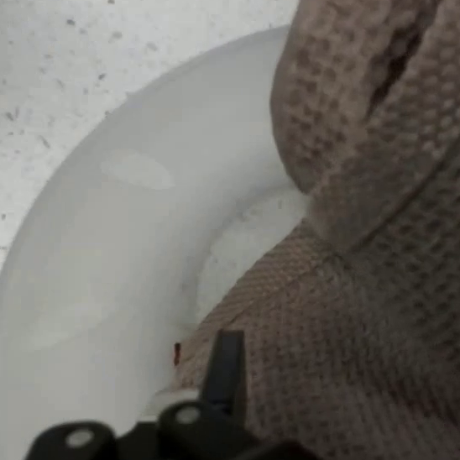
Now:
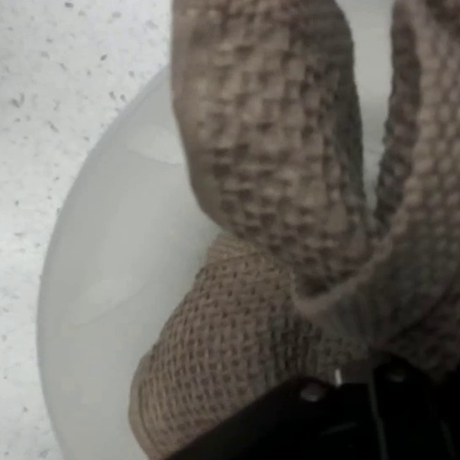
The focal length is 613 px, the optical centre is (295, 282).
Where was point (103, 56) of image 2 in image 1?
[101, 75]
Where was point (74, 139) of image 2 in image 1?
[65, 156]
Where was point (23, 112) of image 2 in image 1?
[16, 125]
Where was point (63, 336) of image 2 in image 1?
[14, 360]
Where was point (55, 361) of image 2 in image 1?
[4, 386]
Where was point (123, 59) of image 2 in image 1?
[121, 79]
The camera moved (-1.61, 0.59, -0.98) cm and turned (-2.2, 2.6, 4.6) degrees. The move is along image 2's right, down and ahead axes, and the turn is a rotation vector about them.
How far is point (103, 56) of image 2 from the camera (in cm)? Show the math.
In image 1: (101, 75)
Lens distortion: small
With the camera's turn undone = (101, 75) rotated by (2.2, -2.6, -4.6) degrees = (50, 63)
Shift in x = 50 - 103 = -53 px
Pixels from centre = 50 - 295 = -245 px
Depth = (focal length * move right - pixels from centre * move ahead) / shift = (613 * (-1.61) - (-245) * (-0.98)) / (-53) = (-986.93 - 240.1) / (-53) = -1227.03 / (-53) = 23.2 cm
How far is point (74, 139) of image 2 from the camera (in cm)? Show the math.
In image 1: (65, 156)
Lens distortion: small
With the camera's turn undone = (65, 156) rotated by (2.2, -2.6, -4.6) degrees = (20, 149)
Shift in x = 20 - 74 = -54 px
Pixels from centre = 20 - 295 = -275 px
Depth = (focal length * move right - pixels from centre * move ahead) / shift = (613 * (-1.61) - (-275) * (-0.98)) / (-54) = (-986.93 - 269.5) / (-54) = -1256.43 / (-54) = 23.3 cm
